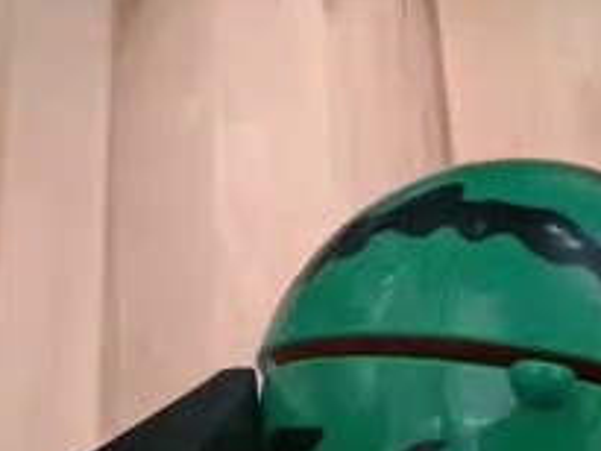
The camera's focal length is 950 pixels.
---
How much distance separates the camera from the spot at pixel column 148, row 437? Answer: The spot at pixel column 148, row 437 appears at a camera distance of 87 mm.
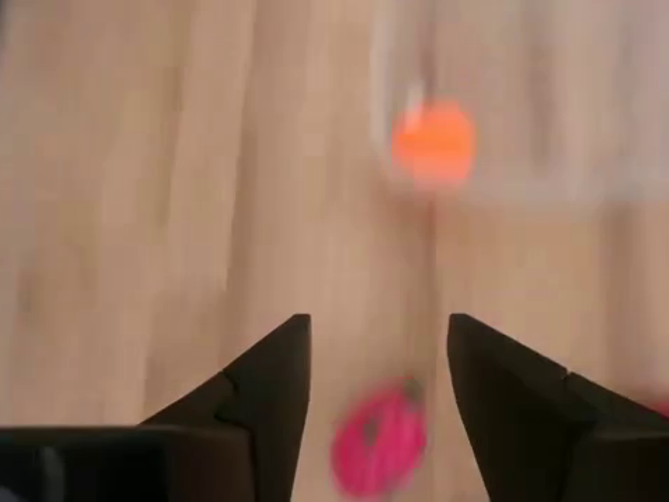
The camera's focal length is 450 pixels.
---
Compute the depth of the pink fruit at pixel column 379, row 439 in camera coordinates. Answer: The pink fruit at pixel column 379, row 439 sits 237 mm from the camera.
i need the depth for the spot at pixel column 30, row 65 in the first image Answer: Along the camera's viewing axis, the spot at pixel column 30, row 65 in the first image is 429 mm out.
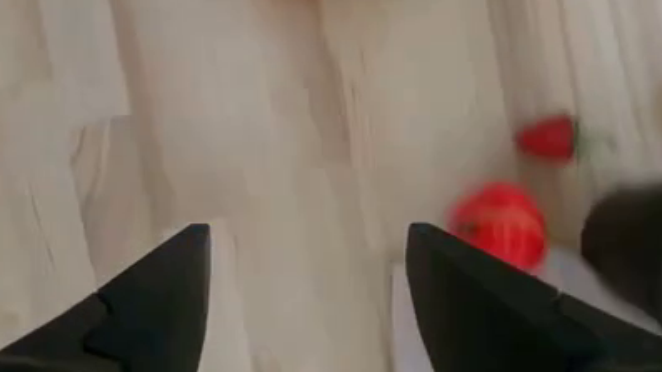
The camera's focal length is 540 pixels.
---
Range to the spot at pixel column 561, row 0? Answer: The camera sees the spot at pixel column 561, row 0 at a depth of 386 mm.
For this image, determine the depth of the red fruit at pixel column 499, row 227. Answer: Measured from the camera, the red fruit at pixel column 499, row 227 is 336 mm away.
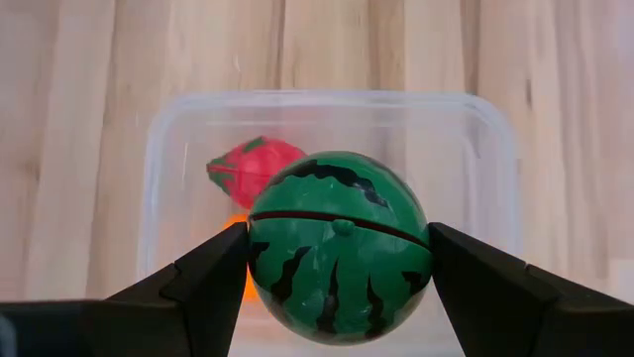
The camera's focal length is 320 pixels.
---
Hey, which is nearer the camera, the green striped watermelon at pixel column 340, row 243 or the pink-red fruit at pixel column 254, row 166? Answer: Weighing the green striped watermelon at pixel column 340, row 243 against the pink-red fruit at pixel column 254, row 166 for camera distance, the nearer is the green striped watermelon.
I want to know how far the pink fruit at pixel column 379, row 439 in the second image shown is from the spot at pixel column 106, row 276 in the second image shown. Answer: From the pink fruit at pixel column 379, row 439 in the second image shown to the spot at pixel column 106, row 276 in the second image shown it is 209 mm.
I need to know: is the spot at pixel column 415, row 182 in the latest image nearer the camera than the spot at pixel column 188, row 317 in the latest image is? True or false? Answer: false
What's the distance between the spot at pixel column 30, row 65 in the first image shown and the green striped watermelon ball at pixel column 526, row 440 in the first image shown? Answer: Straight-line distance, the spot at pixel column 30, row 65 in the first image shown to the green striped watermelon ball at pixel column 526, row 440 in the first image shown: 382 mm.
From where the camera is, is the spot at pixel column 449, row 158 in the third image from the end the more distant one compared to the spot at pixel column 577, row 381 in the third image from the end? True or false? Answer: true
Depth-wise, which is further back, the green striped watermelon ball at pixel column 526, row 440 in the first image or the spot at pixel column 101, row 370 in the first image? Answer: When the green striped watermelon ball at pixel column 526, row 440 in the first image and the spot at pixel column 101, row 370 in the first image are compared by camera distance, the farther is the spot at pixel column 101, row 370 in the first image.
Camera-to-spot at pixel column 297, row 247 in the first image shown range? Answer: From where the picture was taken, the spot at pixel column 297, row 247 in the first image shown is about 357 mm away.
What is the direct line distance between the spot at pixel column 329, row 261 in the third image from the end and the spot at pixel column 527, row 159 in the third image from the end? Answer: The estimated distance from the spot at pixel column 527, row 159 in the third image from the end to the spot at pixel column 329, row 261 in the third image from the end is 160 mm.
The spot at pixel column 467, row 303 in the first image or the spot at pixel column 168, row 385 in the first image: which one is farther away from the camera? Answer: Of the spot at pixel column 467, row 303 in the first image and the spot at pixel column 168, row 385 in the first image, the one with the larger depth is the spot at pixel column 168, row 385 in the first image.
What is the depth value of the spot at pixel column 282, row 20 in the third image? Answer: Relative to the camera, the spot at pixel column 282, row 20 in the third image sits at a depth of 359 mm.
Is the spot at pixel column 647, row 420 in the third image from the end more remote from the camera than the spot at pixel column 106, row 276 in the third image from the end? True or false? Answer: false
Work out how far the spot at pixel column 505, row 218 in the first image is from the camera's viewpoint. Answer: The spot at pixel column 505, row 218 in the first image has a depth from the camera of 90 mm.
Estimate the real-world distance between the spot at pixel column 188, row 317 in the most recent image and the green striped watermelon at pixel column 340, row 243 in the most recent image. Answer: The distance from the spot at pixel column 188, row 317 in the most recent image to the green striped watermelon at pixel column 340, row 243 in the most recent image is 39 mm.
